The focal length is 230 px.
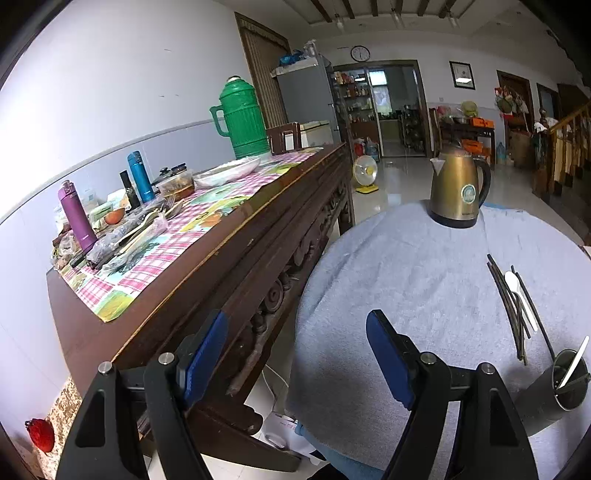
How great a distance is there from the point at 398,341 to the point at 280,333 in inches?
13.41

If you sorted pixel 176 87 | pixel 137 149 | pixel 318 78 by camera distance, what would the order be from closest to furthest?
pixel 137 149 < pixel 176 87 < pixel 318 78

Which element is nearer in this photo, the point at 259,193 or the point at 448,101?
the point at 259,193

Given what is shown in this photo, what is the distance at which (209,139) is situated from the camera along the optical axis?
4.765 ft

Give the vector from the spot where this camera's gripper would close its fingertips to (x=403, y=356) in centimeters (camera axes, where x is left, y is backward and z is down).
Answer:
(-4.3, 5.4, 0.6)

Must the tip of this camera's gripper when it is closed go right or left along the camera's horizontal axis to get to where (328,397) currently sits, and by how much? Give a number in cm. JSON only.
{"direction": "right", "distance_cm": 4.5}

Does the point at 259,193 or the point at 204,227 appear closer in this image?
the point at 204,227

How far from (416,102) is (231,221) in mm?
4911

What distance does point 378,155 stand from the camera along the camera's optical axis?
374.1 cm

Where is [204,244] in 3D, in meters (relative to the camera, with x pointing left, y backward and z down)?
(0.105, -0.250, -0.011)

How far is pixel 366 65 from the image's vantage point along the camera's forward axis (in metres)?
3.036

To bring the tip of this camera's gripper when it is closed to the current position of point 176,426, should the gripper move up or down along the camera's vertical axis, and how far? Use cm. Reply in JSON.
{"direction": "down", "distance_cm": 1.7}

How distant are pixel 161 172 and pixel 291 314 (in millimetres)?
877

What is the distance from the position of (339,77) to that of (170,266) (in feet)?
15.616

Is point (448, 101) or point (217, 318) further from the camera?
point (448, 101)

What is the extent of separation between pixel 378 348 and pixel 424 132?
15.924 ft

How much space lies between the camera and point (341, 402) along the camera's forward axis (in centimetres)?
24.4

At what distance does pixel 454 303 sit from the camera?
0.319 meters

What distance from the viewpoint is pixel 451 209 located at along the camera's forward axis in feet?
1.597

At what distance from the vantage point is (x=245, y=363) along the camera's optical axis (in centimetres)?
30.4

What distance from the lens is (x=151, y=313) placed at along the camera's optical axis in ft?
0.525

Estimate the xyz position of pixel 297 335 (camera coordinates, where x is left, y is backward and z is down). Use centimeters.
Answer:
(-0.4, -36.1, 13.7)

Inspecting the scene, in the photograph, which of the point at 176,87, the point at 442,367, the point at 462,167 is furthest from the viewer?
the point at 176,87

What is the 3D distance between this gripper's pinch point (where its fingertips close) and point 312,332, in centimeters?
24.8

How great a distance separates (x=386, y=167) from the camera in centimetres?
331.1

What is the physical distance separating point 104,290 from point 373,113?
15.734ft

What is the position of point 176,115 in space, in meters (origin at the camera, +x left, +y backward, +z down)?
(0.779, -1.141, -0.912)
